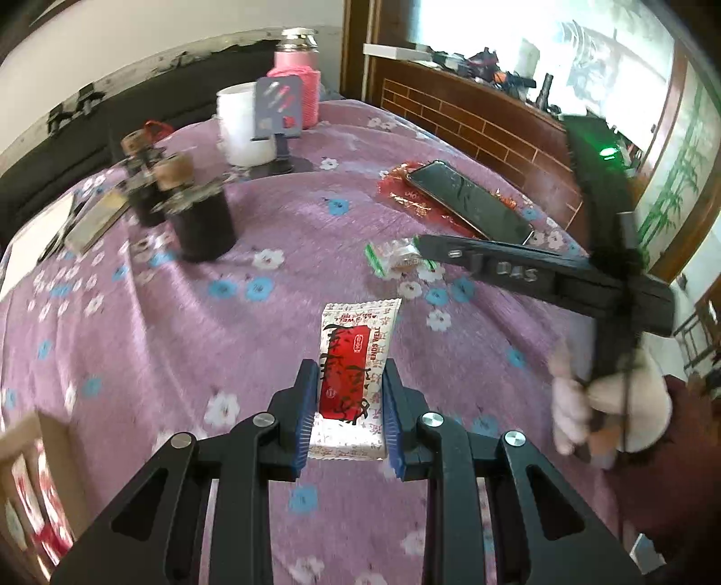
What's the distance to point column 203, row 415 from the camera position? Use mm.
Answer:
151 mm
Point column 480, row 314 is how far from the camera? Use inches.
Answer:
8.3 in
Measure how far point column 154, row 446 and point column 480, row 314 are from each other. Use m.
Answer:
0.264 m
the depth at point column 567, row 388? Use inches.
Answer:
4.9 in
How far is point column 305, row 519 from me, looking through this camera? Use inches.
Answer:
4.7 in
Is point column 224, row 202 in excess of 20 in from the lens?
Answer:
nope
